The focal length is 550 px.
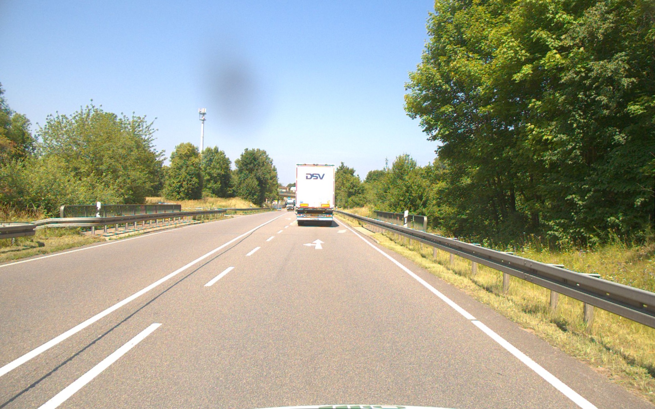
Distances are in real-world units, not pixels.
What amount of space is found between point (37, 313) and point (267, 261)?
720 cm

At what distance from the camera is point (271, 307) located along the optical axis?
7.98m

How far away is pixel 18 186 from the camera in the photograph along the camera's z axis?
73.7 feet

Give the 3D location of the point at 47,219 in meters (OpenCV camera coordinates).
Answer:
(-11.32, 0.70, 21.89)

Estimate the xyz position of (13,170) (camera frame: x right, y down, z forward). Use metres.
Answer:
(-12.93, -1.17, 22.27)

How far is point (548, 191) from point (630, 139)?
140 inches

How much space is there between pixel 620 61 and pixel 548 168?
14.8 feet

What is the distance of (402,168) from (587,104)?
3222cm

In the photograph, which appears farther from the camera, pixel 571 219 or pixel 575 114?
pixel 571 219

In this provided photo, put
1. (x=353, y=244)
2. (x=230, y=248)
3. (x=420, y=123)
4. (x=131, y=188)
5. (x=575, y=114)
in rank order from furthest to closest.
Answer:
(x=131, y=188) → (x=420, y=123) → (x=353, y=244) → (x=230, y=248) → (x=575, y=114)

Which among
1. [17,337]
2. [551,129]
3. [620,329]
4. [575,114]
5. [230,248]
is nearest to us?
[17,337]

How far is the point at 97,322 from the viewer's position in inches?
273

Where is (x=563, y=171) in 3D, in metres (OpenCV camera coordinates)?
(6.69, -0.81, 16.02)

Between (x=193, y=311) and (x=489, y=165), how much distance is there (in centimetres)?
1639

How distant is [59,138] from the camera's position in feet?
138

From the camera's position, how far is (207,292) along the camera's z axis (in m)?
9.22

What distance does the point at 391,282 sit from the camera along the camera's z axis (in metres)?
10.6

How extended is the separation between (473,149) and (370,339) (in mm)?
16556

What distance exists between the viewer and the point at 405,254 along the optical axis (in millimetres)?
16312

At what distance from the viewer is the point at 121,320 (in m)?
7.00

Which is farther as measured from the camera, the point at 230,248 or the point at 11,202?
the point at 11,202

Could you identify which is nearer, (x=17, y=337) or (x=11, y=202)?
(x=17, y=337)

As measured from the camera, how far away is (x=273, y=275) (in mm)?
11426
